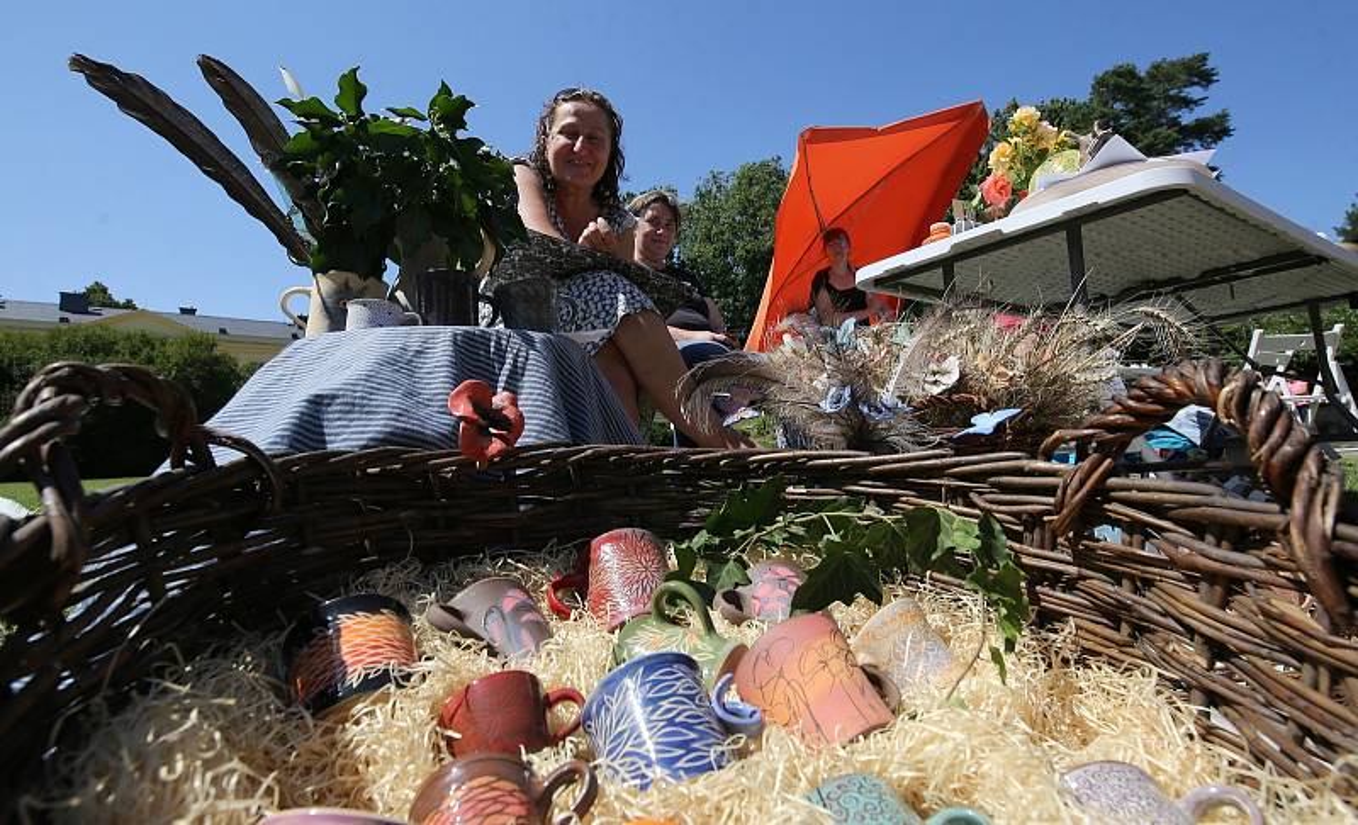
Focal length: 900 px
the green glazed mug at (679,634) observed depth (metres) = 0.678
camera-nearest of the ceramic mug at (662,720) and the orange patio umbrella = ceramic mug
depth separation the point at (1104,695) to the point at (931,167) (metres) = 3.541
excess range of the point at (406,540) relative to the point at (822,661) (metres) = 0.323
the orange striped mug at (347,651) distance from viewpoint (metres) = 0.638
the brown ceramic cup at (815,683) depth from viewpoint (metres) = 0.576
